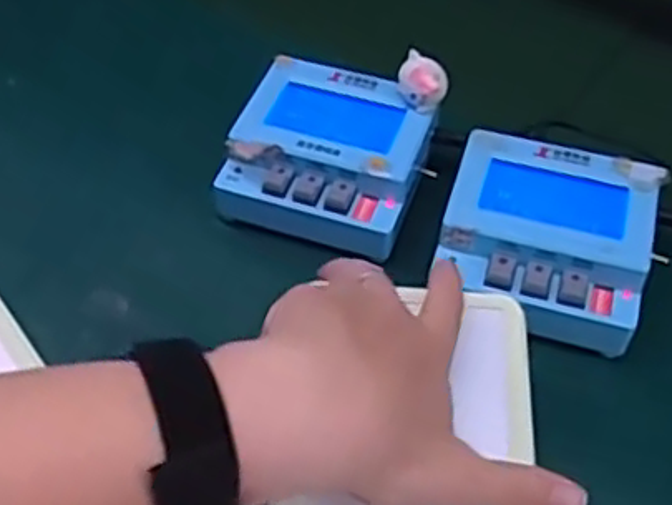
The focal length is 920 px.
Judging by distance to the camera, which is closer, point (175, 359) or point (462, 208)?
point (175, 359)

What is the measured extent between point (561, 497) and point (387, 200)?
19.5 cm

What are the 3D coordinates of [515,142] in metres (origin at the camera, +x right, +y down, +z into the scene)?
(0.096, -0.059, 0.499)

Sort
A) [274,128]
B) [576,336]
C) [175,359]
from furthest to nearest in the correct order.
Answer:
[274,128]
[576,336]
[175,359]

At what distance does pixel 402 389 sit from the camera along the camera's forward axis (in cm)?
31.2

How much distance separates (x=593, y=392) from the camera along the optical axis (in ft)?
1.47

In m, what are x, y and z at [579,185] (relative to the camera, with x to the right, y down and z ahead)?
(0.127, -0.035, 0.485)

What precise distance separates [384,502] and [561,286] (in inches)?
7.36

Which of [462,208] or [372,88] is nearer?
[462,208]

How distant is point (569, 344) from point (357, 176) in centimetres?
13.9

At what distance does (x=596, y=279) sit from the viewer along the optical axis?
1.492ft

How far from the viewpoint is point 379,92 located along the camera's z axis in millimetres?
528

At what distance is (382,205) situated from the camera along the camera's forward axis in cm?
49.4

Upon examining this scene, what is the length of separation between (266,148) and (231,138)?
0.02m

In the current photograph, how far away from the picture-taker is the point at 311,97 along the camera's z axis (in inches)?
20.75

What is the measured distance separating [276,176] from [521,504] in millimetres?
229

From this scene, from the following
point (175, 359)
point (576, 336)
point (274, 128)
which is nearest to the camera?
point (175, 359)

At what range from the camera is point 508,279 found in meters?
0.46

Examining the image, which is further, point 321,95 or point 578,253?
point 321,95

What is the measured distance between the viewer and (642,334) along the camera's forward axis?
46.2 centimetres

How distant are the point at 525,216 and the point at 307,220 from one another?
0.12 m

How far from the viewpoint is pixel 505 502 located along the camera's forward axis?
1.116 ft

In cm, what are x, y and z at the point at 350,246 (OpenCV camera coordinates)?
(0.8, -0.3, 49.1)
